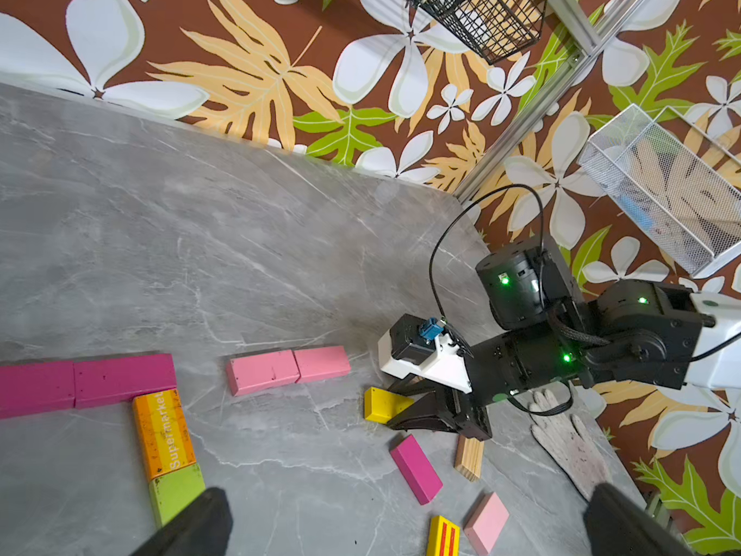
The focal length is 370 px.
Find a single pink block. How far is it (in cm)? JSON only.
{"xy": [486, 523], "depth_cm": 40.2}
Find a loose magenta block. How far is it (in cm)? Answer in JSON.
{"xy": [416, 467], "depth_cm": 38.3}
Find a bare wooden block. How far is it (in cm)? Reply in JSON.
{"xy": [469, 458], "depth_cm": 43.9}
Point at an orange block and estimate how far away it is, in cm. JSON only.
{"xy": [164, 433], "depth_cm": 26.6}
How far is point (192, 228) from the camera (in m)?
0.393
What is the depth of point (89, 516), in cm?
23.1
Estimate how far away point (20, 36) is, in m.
0.365
